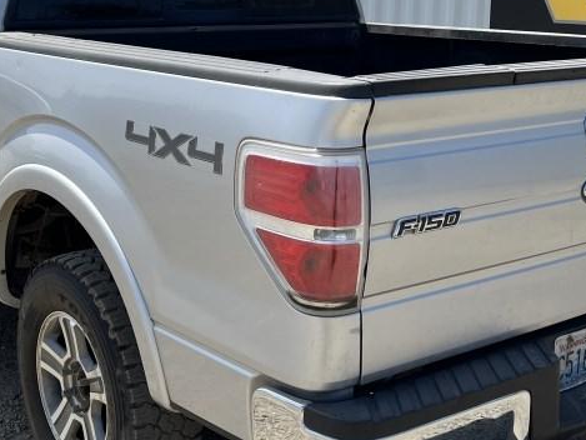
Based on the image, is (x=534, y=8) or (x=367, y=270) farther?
(x=534, y=8)

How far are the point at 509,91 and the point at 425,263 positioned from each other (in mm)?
471

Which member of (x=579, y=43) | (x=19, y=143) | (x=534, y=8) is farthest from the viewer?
(x=534, y=8)

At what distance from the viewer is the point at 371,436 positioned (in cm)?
216

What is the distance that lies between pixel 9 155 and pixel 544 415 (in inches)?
73.0

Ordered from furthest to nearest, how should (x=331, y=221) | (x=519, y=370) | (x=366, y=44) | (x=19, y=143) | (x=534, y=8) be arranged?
1. (x=534, y=8)
2. (x=366, y=44)
3. (x=19, y=143)
4. (x=519, y=370)
5. (x=331, y=221)

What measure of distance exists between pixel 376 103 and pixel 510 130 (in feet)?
1.50

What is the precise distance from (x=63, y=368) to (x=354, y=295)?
1.35 m

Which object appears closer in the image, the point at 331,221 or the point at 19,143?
the point at 331,221

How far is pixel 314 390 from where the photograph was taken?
2205 mm

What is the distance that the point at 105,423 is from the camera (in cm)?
297

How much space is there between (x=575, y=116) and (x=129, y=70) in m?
1.21

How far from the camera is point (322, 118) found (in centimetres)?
205

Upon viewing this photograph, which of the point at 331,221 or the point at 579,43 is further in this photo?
the point at 579,43

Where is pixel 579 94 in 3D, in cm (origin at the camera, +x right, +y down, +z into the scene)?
(75, -33, 250)

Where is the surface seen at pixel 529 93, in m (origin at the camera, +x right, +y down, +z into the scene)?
(0.59, -0.32, 2.37)

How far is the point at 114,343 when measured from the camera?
276 cm

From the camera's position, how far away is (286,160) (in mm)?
2102

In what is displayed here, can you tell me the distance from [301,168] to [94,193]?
0.86 meters

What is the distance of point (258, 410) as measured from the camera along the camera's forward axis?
2.30 m

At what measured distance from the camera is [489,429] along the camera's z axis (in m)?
2.41

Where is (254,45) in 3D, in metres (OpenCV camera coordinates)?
(-0.17, -0.76, 4.12)

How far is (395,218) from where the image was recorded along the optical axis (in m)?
2.15
